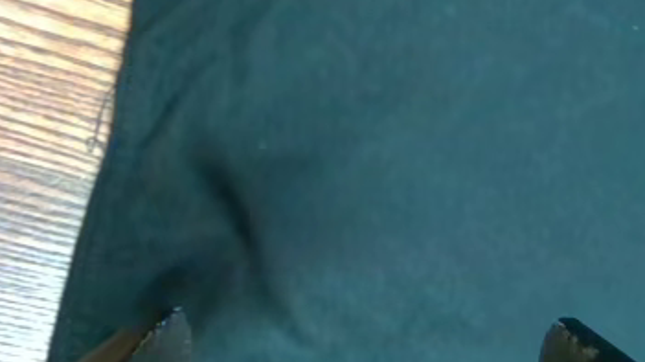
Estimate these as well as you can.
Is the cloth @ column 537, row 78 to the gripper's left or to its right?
right

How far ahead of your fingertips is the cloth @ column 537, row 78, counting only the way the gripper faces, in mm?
135

